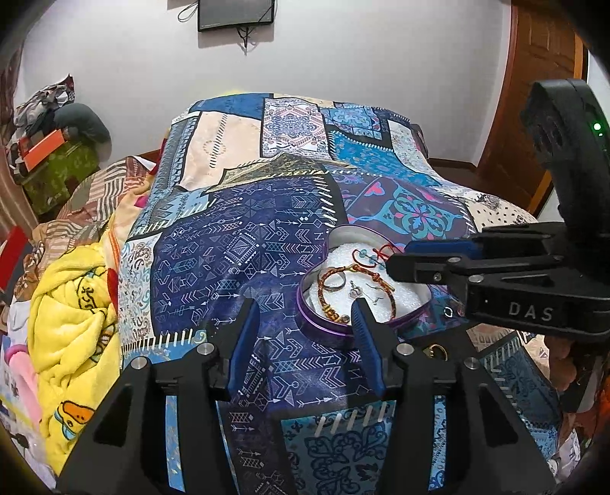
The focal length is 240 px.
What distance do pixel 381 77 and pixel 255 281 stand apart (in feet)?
5.060

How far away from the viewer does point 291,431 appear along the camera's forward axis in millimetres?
114

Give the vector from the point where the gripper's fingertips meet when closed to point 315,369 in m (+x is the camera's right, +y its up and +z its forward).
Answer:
(0.006, -0.048, 0.010)

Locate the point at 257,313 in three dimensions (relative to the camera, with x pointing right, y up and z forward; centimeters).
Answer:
(-2.4, -3.5, 11.3)

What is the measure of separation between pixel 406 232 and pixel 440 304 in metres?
0.086

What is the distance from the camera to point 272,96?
2.056 ft

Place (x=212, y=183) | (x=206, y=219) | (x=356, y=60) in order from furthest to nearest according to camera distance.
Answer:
1. (x=356, y=60)
2. (x=212, y=183)
3. (x=206, y=219)

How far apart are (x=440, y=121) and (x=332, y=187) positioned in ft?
5.844

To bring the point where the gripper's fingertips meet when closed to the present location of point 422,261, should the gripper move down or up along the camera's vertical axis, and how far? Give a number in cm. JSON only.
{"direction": "up", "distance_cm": 2.5}

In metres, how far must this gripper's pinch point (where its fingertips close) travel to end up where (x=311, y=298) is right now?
0.027

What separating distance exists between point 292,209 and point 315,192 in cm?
3.7

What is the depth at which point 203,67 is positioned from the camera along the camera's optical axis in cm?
91.4

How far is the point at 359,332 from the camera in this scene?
0.100 meters

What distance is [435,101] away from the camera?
1291 mm

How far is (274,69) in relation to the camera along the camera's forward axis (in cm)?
103.0

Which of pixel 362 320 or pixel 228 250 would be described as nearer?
pixel 362 320

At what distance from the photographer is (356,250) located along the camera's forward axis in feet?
0.643

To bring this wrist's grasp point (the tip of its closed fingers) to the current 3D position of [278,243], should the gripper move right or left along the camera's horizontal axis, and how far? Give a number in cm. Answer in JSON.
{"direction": "left", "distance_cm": 2.5}

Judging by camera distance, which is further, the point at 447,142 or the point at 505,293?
the point at 447,142

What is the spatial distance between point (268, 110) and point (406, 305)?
636mm

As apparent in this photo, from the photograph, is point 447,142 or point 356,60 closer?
point 356,60

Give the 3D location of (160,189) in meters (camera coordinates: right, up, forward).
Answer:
(-0.281, 0.109, 0.380)

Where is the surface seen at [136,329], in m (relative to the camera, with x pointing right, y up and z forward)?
(-0.185, -0.091, 0.193)

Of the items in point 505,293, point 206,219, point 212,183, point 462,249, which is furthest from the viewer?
point 212,183

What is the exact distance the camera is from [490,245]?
0.130m

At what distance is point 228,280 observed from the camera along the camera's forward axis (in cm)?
18.0

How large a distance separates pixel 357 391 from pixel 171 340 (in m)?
0.164
